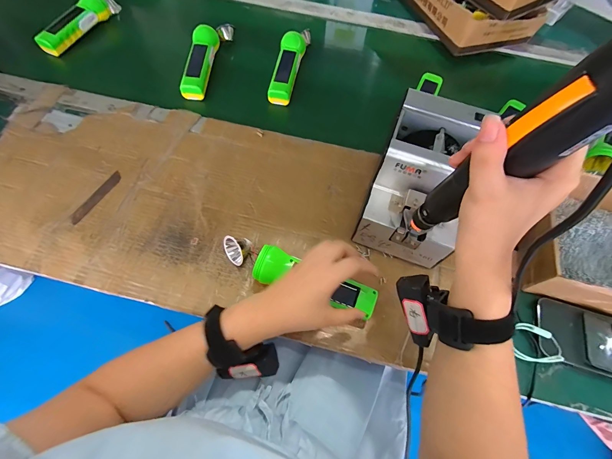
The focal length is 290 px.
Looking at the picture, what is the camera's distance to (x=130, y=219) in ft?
1.453

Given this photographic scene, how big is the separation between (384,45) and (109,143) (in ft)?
2.369

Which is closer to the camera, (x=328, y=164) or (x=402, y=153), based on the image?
(x=402, y=153)

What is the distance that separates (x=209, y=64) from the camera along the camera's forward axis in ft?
1.901

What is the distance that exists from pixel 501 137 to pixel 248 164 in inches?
15.48

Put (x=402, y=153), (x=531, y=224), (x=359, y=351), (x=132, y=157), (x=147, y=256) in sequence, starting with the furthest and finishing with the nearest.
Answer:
(x=132, y=157) > (x=147, y=256) > (x=359, y=351) > (x=402, y=153) > (x=531, y=224)

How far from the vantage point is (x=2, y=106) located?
528mm

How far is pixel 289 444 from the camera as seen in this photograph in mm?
285

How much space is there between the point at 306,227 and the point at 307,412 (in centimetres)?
25.2

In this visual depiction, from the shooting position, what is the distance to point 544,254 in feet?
1.303

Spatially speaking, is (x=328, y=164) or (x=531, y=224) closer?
(x=531, y=224)

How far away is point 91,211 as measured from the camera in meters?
0.445

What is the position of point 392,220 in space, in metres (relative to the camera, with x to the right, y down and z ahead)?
(0.111, -0.011, 0.380)

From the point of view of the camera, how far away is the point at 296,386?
15.55 inches

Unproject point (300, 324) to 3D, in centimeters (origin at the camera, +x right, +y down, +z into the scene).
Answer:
(-0.6, 10.0, 31.0)

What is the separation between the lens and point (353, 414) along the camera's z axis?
39.7 centimetres

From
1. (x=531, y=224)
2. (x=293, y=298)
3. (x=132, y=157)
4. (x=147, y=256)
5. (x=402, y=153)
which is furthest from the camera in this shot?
(x=132, y=157)

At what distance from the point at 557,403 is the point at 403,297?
0.854ft

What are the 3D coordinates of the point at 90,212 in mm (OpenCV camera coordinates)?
(-327, -26, 445)

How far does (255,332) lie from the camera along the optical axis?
310mm

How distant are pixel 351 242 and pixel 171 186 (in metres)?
0.303

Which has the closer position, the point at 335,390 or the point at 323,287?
the point at 323,287

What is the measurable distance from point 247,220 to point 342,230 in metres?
0.149
